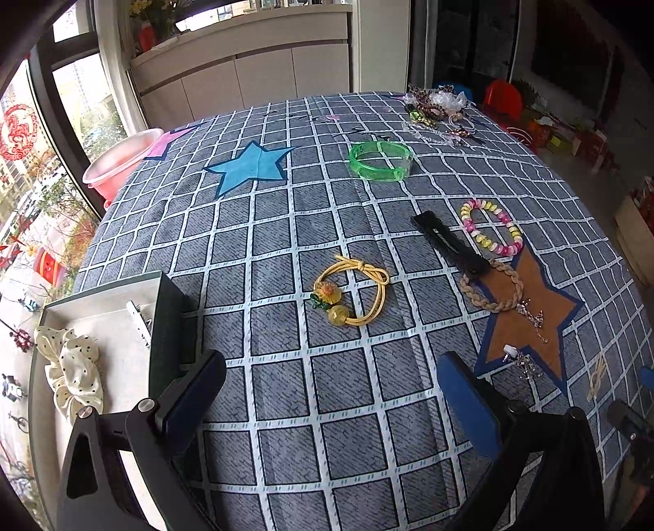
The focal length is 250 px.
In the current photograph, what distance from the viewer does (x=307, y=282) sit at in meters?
0.19

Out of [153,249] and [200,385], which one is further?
[153,249]

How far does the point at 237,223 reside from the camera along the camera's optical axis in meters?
0.23

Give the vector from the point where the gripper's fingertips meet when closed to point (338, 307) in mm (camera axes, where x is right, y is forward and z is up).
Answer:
(5, 32, 17)

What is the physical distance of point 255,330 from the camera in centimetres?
16.7

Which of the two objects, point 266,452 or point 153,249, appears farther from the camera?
point 153,249

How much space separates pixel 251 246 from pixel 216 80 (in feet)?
4.21

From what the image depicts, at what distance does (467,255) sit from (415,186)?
10.4cm

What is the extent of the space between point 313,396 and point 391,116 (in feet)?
1.42

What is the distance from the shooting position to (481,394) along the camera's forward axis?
67 millimetres

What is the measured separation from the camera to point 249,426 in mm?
131

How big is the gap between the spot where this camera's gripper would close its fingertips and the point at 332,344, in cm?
2.8

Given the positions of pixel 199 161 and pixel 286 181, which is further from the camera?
pixel 199 161

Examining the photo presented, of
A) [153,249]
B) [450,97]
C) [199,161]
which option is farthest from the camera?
[450,97]

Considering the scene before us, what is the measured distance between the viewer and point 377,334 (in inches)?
6.32

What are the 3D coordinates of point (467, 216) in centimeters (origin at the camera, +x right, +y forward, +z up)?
(13.1, 21.0, 6.0)

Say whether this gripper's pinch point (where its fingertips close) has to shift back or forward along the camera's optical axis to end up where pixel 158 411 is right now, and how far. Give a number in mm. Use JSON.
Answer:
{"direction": "back", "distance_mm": 72}

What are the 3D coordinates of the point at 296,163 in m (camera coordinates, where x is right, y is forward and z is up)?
(-0.040, 0.276, 0.137)

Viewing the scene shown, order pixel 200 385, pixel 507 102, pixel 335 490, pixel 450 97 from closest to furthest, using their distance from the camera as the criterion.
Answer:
pixel 200 385 → pixel 335 490 → pixel 450 97 → pixel 507 102

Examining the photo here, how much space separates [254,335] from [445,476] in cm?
15.8

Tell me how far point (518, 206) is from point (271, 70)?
128.9 cm

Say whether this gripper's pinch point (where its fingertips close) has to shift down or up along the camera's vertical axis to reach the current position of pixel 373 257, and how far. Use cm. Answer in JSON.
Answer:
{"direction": "up", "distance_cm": 5.2}

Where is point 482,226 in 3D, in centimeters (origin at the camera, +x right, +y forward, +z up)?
(15.0, 21.2, 5.2)

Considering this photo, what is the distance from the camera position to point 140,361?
14.8 cm

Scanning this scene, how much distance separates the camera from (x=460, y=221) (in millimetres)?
217

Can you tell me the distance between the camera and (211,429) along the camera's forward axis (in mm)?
128

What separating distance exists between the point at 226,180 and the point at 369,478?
1.045 ft
